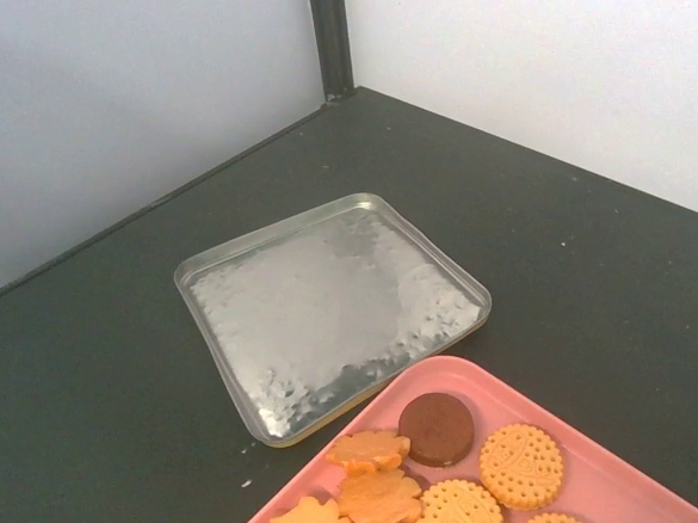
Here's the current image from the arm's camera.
Which way does the tray @ (638,516) travel if it's shoved outward, away from the photo's middle, left or right?
=> Right
Turning the camera which way, left or right, would fail to move the tray @ (638,516) toward the centre of the frame?
=> Left
